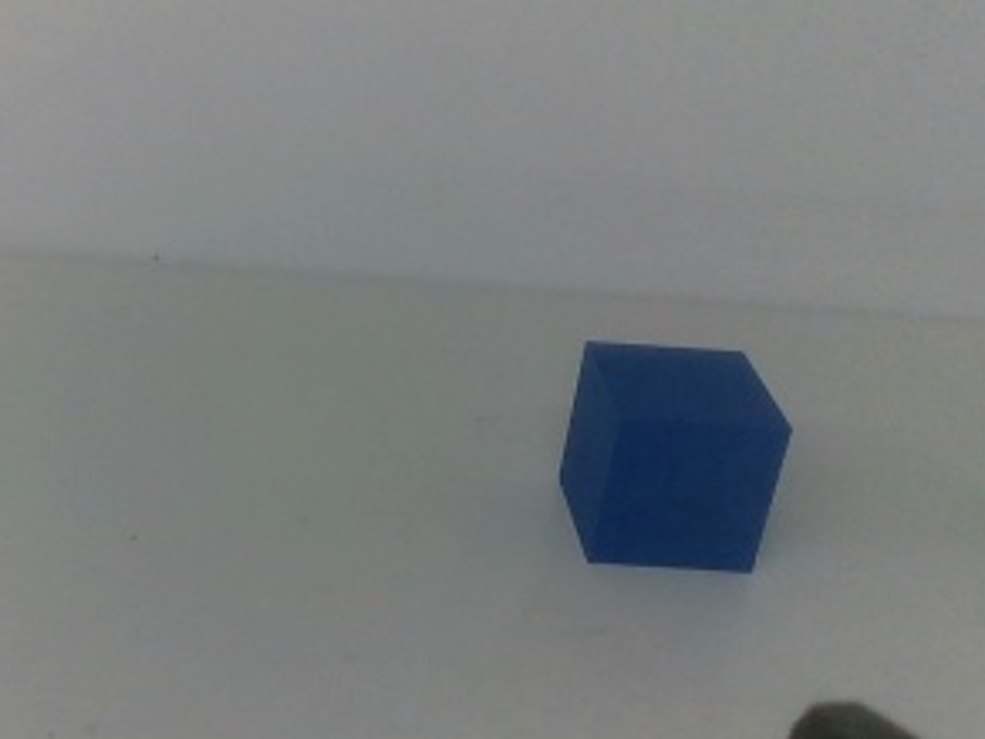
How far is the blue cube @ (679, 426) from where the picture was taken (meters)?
0.438m
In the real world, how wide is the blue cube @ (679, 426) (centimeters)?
6.6cm
